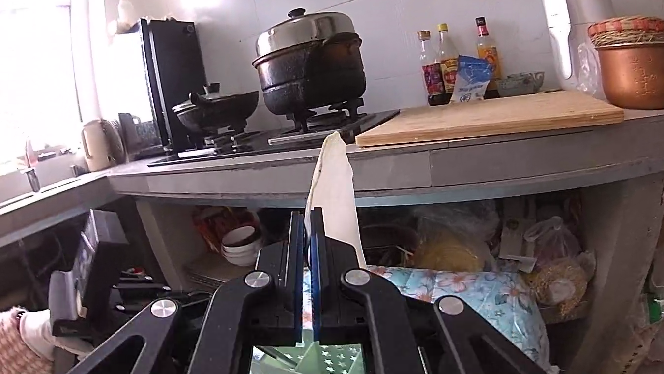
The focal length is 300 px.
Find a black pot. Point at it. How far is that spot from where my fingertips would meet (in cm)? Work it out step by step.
Where the fingertips would meet: pixel (306, 229), depth ≈ 12.9 cm
Black pot: pixel (204, 115), depth ≈ 90.7 cm
Ahead = object depth - fingertip depth = 90.7 - 12.9 = 77.8 cm
Right of the fingertips ≈ -31.0 cm
Down from the fingertips ≈ -13.2 cm
Total distance = √(ahead² + right² + down²) = √(77.8² + (-31.0)² + (-13.2)²) = 84.8 cm
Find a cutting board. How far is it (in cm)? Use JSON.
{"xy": [540, 119], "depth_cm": 31.6}
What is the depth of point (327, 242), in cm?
10.0
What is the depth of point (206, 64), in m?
1.394
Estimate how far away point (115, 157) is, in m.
1.409
